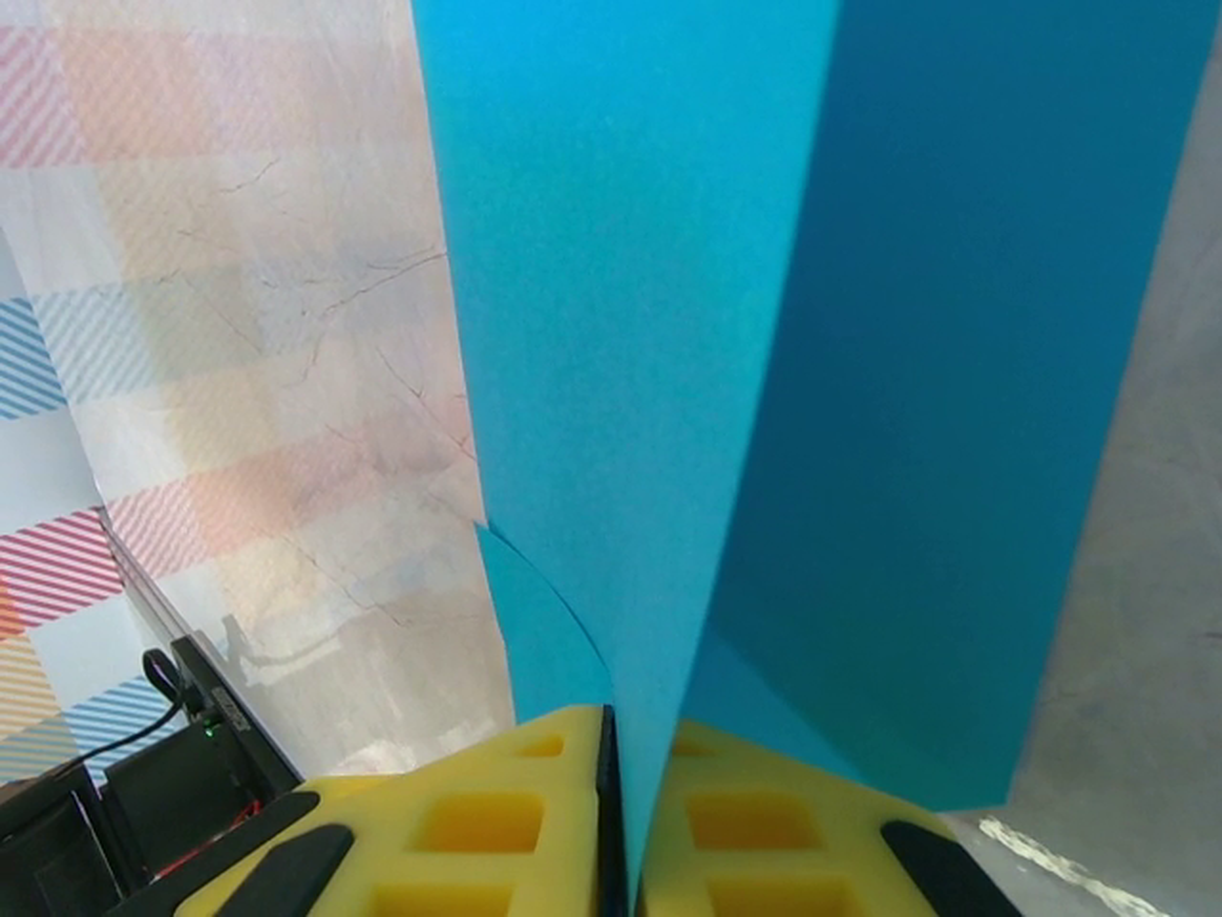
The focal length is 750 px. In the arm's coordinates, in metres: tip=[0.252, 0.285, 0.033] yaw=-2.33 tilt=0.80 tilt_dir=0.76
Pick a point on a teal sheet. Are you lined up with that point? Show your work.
Teal sheet: pixel (631, 344)
Spot straight below the gripper: (729, 658)
Error right in the image ~ -0.010 m
Error up in the image ~ 0.046 m
Image right, in the arm's axes = (cos(yaw), sin(yaw)) = (cos(-2.33), sin(-2.33)) = (-0.688, -0.725)
Image up, in the arm's axes = (-sin(yaw), cos(yaw)) = (0.725, -0.688)
Move = error right * image right + error up * image up = -0.010 * (-0.688, -0.725) + 0.046 * (0.725, -0.688) = (0.040, -0.024) m
New position = tip + move = (0.252, 0.285) + (0.040, -0.024) = (0.292, 0.261) m
Length of the move = sqrt(0.040**2 + (-0.024)**2) = 0.047 m
Lined up (within 0.02 m)? 0.047 >= 0.02, so no
